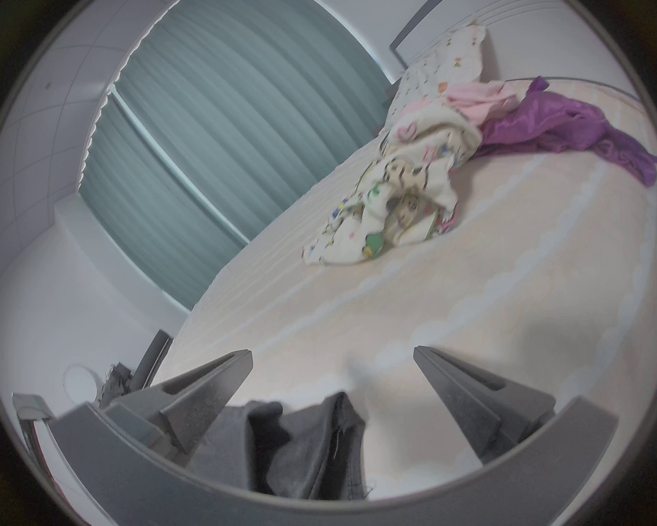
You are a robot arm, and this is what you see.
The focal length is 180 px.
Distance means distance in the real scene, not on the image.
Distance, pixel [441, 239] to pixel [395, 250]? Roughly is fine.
5 centimetres
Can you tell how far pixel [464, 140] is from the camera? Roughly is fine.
16 centimetres
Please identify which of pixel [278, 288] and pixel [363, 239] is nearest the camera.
pixel [363, 239]
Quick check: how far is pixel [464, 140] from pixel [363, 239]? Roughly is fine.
18 centimetres
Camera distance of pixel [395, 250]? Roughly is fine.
18 centimetres
